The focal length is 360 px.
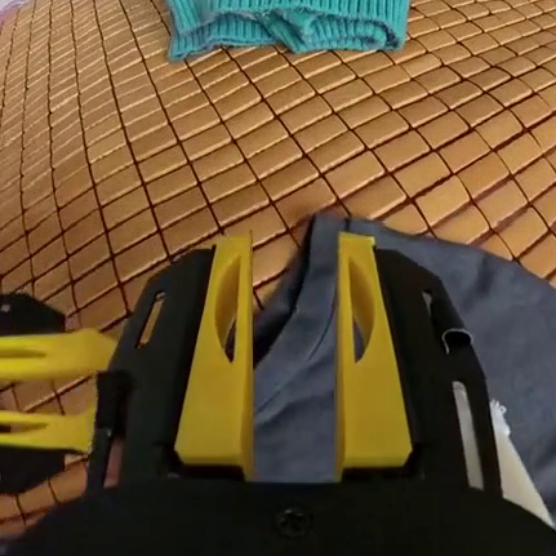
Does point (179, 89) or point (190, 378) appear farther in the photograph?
point (179, 89)

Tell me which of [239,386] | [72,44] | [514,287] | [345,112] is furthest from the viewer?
[72,44]

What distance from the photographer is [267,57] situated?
27.6 cm

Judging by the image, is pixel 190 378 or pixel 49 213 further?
pixel 49 213

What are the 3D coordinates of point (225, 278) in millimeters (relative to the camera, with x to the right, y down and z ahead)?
(-14, 0, 97)

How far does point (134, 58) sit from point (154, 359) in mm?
350

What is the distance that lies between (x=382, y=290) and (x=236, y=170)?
0.594 feet

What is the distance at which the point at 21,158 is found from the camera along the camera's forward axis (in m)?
0.295

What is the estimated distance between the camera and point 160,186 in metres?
0.248

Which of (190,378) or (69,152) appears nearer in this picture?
(190,378)

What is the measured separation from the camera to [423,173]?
0.716 feet

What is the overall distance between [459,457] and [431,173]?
0.657ft

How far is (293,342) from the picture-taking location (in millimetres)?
194

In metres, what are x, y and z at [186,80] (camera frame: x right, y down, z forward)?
(-0.084, -0.172, 0.285)

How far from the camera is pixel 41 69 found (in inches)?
13.60

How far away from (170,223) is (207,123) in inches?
3.46

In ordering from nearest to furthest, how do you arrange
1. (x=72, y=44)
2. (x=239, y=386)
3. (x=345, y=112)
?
(x=239, y=386) → (x=345, y=112) → (x=72, y=44)

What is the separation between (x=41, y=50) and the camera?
0.363 metres

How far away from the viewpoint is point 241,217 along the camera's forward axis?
231 millimetres

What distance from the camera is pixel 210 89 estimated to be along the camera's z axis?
0.273 meters

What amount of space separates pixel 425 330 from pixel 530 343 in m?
0.146

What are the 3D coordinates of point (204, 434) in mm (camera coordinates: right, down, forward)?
(-14, 30, 65)
